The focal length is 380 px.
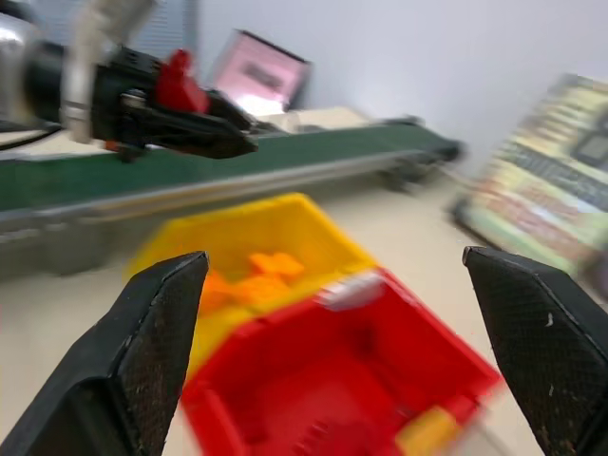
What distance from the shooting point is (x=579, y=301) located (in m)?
0.067

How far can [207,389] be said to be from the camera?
0.230 meters

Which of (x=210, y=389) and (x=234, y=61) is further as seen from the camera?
(x=234, y=61)

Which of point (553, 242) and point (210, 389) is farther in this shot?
point (553, 242)

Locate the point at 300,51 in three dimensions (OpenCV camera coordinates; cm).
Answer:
(0.2, -46.7, 98.4)

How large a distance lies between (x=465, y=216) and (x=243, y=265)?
327 mm

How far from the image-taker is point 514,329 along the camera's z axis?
79mm

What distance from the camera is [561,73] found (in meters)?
0.532

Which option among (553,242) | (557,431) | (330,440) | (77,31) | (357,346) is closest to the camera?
(557,431)

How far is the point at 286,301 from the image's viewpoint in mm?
255

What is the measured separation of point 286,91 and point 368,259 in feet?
2.634

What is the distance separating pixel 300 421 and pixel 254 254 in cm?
15.0

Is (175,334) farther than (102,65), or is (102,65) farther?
(102,65)

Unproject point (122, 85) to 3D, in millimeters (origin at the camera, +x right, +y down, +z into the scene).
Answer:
(-103, -83, 214)

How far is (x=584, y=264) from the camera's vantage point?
1.421 feet

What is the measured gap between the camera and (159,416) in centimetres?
7.0

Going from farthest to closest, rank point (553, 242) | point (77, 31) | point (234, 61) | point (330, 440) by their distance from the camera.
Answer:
point (234, 61), point (553, 242), point (330, 440), point (77, 31)

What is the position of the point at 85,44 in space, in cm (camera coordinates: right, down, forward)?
(-11.6, -9.9, 19.9)

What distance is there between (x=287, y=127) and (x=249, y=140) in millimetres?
502

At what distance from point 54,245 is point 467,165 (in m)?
0.627

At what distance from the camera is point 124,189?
339 mm

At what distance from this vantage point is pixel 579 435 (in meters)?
0.062

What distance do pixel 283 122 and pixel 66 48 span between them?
55.0cm
